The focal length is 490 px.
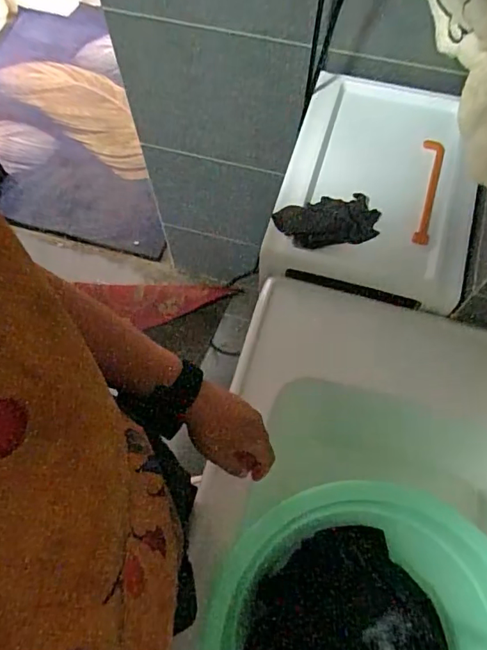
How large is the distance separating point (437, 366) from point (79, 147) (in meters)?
1.530

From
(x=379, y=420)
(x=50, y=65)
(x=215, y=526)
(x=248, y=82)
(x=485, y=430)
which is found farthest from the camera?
(x=50, y=65)

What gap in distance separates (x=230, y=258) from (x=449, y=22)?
3.166ft

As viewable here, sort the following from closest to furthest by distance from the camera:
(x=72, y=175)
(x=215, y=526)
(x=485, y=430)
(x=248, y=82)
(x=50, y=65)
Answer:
(x=215, y=526)
(x=485, y=430)
(x=248, y=82)
(x=72, y=175)
(x=50, y=65)

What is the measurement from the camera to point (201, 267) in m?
1.484

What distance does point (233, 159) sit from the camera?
103.0 centimetres

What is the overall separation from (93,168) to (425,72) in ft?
4.117

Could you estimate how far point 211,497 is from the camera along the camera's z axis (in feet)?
1.856

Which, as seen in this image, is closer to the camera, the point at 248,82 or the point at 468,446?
the point at 468,446

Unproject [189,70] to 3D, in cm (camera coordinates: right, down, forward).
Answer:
(-9.3, -43.7, 84.2)

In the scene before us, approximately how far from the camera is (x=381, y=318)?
2.174 ft

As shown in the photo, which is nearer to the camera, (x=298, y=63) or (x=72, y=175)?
(x=298, y=63)

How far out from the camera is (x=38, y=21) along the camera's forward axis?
200.0 centimetres

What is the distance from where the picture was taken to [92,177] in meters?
1.692

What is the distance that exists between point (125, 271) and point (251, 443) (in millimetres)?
1206

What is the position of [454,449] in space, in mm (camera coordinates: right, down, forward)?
(284, 167, 662)

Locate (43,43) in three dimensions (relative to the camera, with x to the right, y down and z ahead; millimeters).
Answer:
(-814, -1149, 1996)

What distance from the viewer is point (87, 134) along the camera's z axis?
5.743 ft

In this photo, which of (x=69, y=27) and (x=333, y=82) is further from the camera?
(x=69, y=27)

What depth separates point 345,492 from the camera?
1.743 feet

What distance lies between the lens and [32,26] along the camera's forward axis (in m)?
2.016

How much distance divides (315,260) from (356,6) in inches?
13.21

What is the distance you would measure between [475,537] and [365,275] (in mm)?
323
